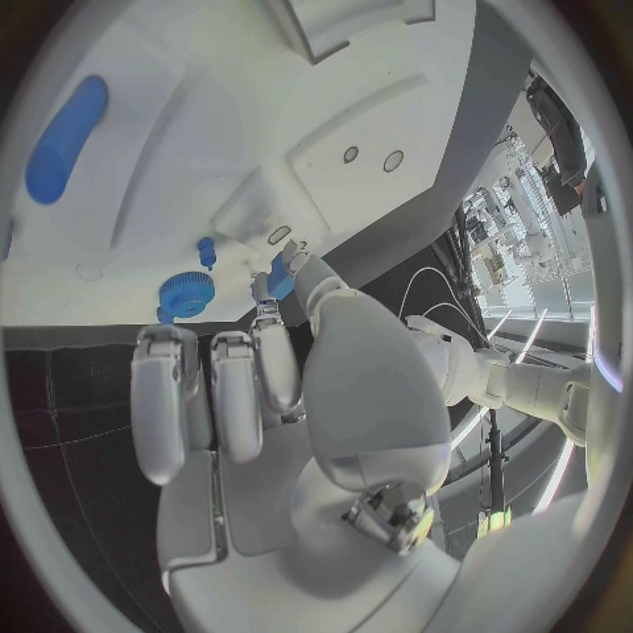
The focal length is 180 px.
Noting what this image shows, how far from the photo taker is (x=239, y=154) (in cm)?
8.6

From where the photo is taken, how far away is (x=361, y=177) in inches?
5.41

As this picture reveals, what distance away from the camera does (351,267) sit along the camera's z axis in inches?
14.68

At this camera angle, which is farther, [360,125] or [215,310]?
[215,310]

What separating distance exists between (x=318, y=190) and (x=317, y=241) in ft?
0.253

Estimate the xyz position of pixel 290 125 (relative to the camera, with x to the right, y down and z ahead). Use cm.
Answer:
(-1.2, -9.2, 8.4)

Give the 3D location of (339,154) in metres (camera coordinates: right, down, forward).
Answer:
(0.021, -0.094, 0.109)

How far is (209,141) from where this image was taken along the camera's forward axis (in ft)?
0.228

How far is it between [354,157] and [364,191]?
0.049m

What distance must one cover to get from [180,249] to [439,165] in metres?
0.310

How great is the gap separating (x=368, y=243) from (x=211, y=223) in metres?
0.261

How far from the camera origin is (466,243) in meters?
0.468

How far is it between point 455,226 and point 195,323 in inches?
32.29

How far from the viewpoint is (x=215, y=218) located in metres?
0.116

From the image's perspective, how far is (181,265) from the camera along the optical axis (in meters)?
0.137

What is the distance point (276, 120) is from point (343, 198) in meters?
0.094

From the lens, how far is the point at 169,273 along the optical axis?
0.444 feet

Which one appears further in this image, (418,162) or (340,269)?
(340,269)

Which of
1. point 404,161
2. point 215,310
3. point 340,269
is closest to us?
point 404,161

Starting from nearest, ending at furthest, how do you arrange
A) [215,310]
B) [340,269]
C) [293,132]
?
[293,132], [215,310], [340,269]

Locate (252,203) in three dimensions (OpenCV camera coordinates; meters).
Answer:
(-0.043, -0.067, 0.118)

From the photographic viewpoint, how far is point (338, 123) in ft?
0.294

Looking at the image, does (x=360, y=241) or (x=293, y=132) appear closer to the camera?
(x=293, y=132)
